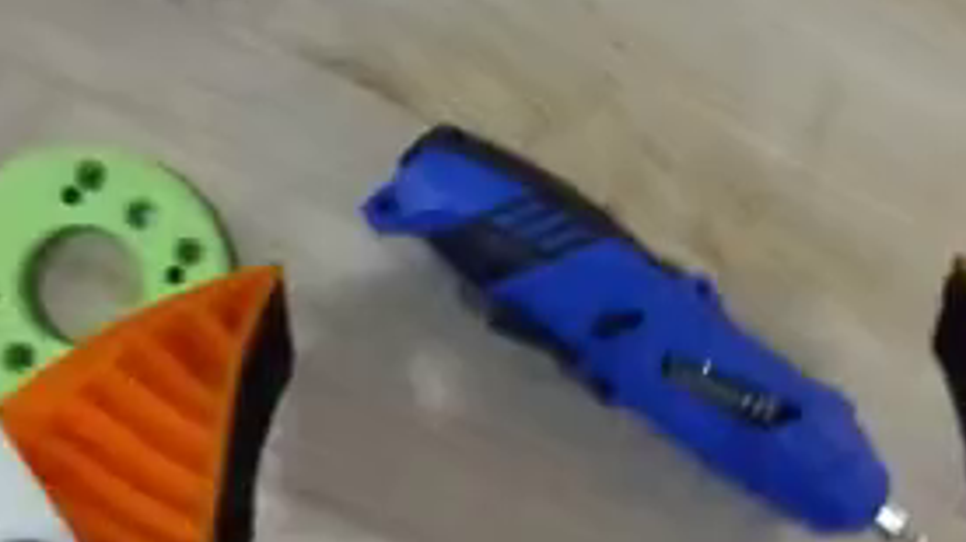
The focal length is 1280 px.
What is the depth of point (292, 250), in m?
0.437
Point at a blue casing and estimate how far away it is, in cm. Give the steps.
Position in the image: (603, 305)
Edges: (401, 166), (888, 502)
Apparent span = sqrt((888 - 401)^2 + (502 - 166)^2) = 592 px
True span: about 20.0 cm
Distance from the camera = focal length * true span / apparent span = 1280 * 20.0 / 592 = 43.2 cm
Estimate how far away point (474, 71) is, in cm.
45.5
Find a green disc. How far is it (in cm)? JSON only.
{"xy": [61, 194], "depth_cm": 40.2}
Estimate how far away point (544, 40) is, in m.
0.461
